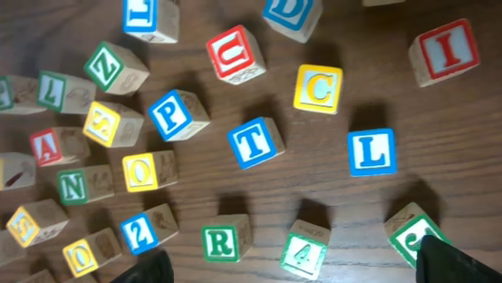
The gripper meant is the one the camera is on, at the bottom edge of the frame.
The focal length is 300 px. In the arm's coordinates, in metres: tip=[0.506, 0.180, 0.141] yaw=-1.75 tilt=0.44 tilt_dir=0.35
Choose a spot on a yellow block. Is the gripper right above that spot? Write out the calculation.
Yellow block: pixel (319, 82)
Spot straight below the gripper: (329, 196)
Gap right in the image ≈ -0.005 m
Gap up in the image ≈ 0.082 m
Image right, in the arm's axes = (cos(yaw), sin(yaw)) = (cos(-1.75), sin(-1.75)) = (-0.178, -0.984)
Image up, in the arm's axes = (-sin(yaw), cos(yaw)) = (0.984, -0.178)
Move = gap right × image right + gap up × image up = -0.005 × (-0.178, -0.984) + 0.082 × (0.984, -0.178) = (0.082, -0.010) m
Target = tip + move = (0.506, 0.180) + (0.082, -0.010) = (0.588, 0.170) m
Length of the move = √(0.082² + (-0.010)²) = 0.083 m
Lined up (within 0.02 m)? 0.083 ≥ 0.02, so no
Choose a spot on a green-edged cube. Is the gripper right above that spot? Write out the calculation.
Green-edged cube: pixel (309, 236)
Spot straight below the gripper: (329, 196)
Gap right in the image ≈ -0.012 m
Gap up in the image ≈ -0.027 m
Image right, in the arm's axes = (cos(yaw), sin(yaw)) = (cos(-1.75), sin(-1.75)) = (-0.178, -0.984)
Image up, in the arm's axes = (-sin(yaw), cos(yaw)) = (0.984, -0.178)
Move = gap right × image right + gap up × image up = -0.012 × (-0.178, -0.984) + (-0.027) × (0.984, -0.178) = (-0.024, 0.017) m
Target = tip + move = (0.506, 0.180) + (-0.024, 0.017) = (0.482, 0.197) m
Length of the move = √((-0.024)² + 0.017²) = 0.029 m
Lined up (within 0.02 m)? 0.029 ≥ 0.02, so no
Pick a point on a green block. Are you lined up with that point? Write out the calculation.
Green block: pixel (71, 178)
Spot straight below the gripper: (329, 196)
Gap right in the image ≈ -0.221 m
Gap up in the image ≈ 0.011 m
Image right, in the arm's axes = (cos(yaw), sin(yaw)) = (cos(-1.75), sin(-1.75)) = (-0.178, -0.984)
Image up, in the arm's axes = (-sin(yaw), cos(yaw)) = (0.984, -0.178)
Move = gap right × image right + gap up × image up = -0.221 × (-0.178, -0.984) + 0.011 × (0.984, -0.178) = (0.050, 0.216) m
Target = tip + move = (0.506, 0.180) + (0.050, 0.216) = (0.556, 0.396) m
Length of the move = √(0.050² + 0.216²) = 0.222 m
Lined up (within 0.02 m)? 0.222 ≥ 0.02, so no
